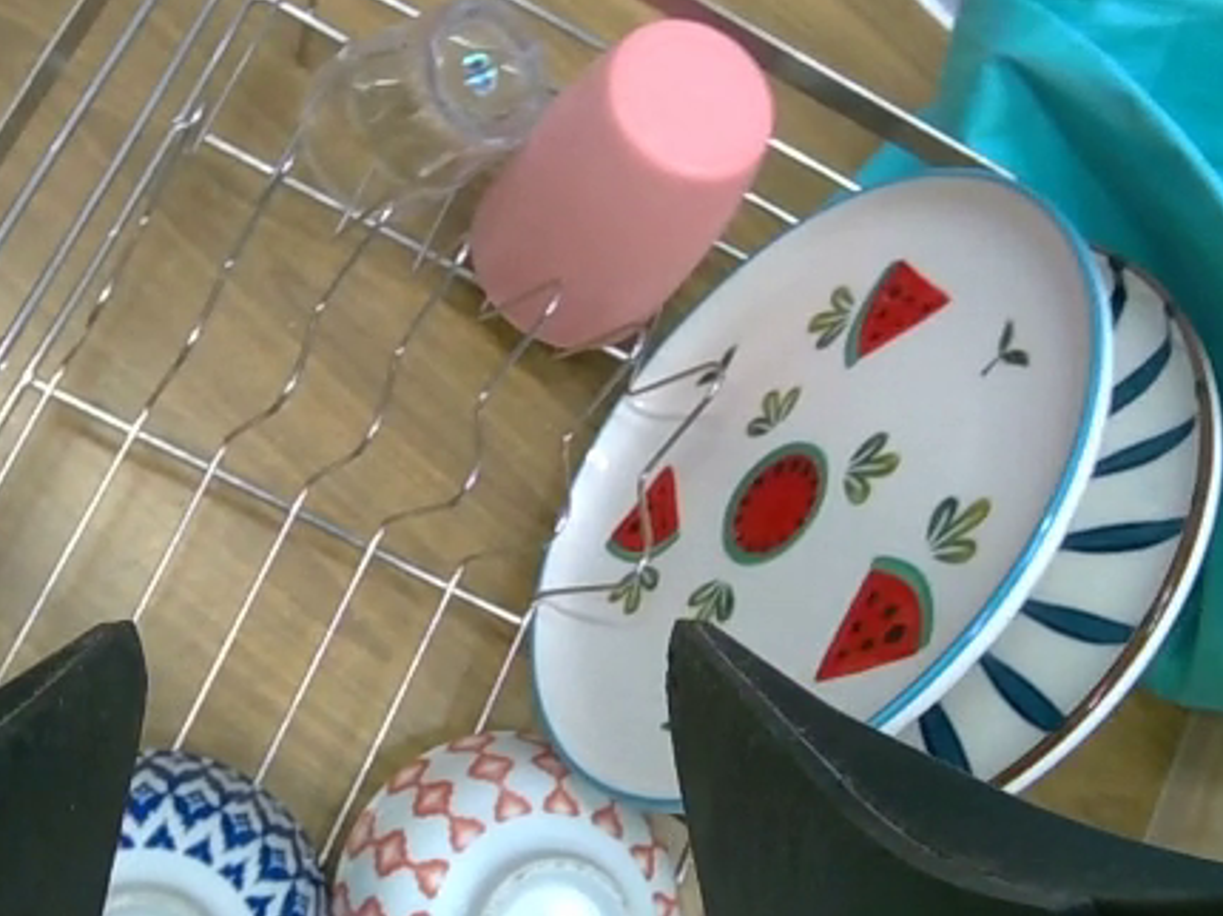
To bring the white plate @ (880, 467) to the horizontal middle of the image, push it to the left.
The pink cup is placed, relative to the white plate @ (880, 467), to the left in this shot.
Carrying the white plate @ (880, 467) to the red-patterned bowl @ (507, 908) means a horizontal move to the left in the frame.
